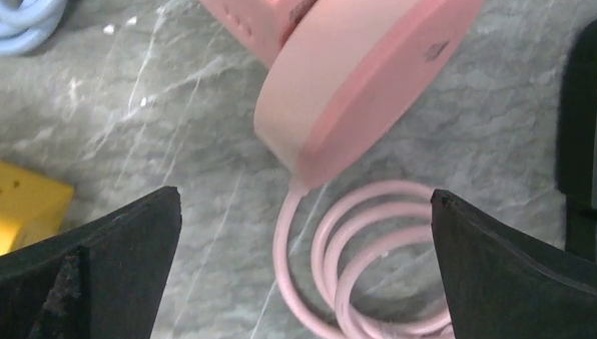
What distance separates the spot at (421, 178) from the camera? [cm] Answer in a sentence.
The estimated depth of the spot at (421, 178) from the camera is 23.7 cm.

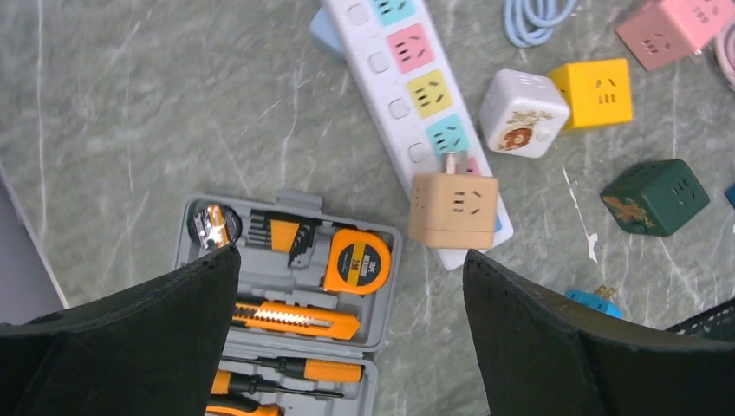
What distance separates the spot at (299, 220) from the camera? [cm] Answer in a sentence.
The estimated depth of the spot at (299, 220) from the camera is 34.8 cm.

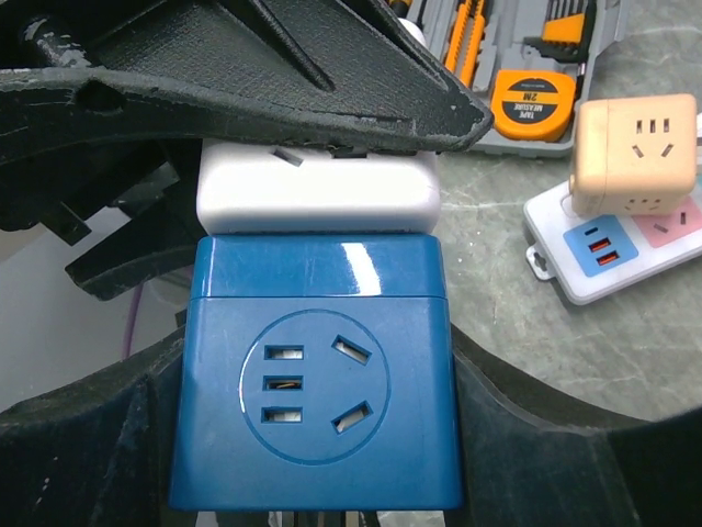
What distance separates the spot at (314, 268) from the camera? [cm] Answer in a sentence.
The estimated depth of the spot at (314, 268) from the camera is 10.6 cm.

